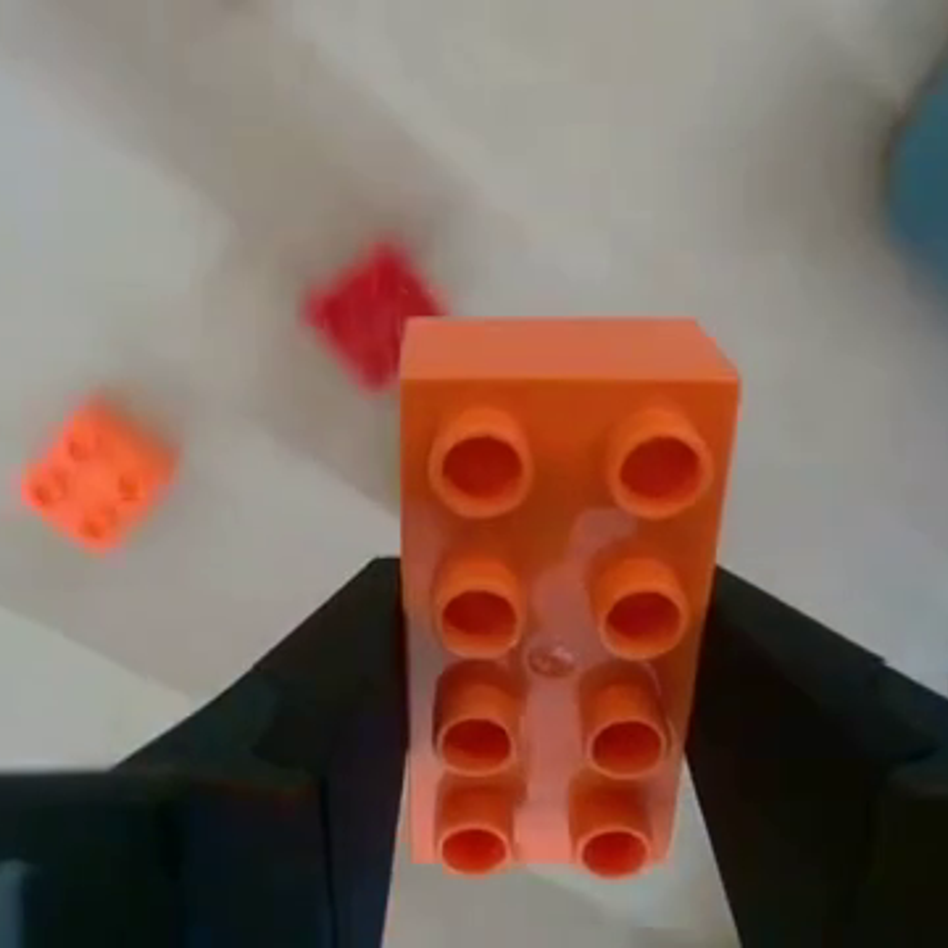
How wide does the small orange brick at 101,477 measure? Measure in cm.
3.0
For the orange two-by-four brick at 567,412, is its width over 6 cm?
no
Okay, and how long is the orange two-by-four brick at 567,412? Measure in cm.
6.3
